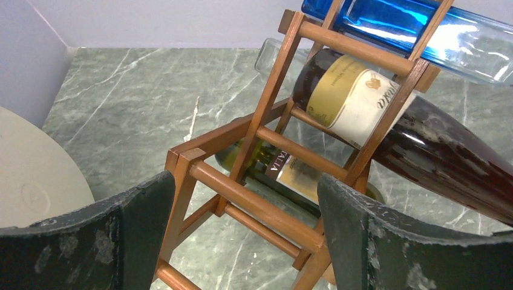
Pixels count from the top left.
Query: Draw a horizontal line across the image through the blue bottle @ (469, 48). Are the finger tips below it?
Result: Yes.
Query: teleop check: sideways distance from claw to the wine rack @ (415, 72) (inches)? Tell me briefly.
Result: Just about 5.0 inches to the right.
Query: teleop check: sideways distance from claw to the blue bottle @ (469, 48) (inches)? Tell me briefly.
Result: Just about 9.7 inches to the right.
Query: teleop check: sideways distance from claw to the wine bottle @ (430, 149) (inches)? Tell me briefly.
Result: Just about 6.2 inches to the right.
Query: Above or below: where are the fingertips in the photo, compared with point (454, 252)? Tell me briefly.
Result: The fingertips appear above point (454, 252) in the photo.
